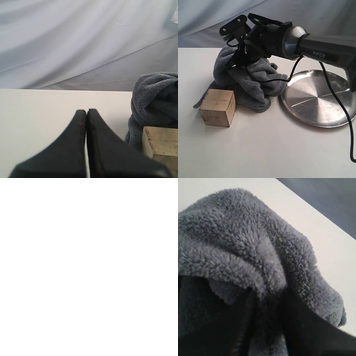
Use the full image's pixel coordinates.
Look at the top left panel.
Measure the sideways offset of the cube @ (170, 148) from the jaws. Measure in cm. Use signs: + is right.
9.0
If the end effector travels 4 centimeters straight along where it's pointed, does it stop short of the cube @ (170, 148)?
yes
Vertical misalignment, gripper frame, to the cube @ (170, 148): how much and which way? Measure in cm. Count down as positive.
6.8
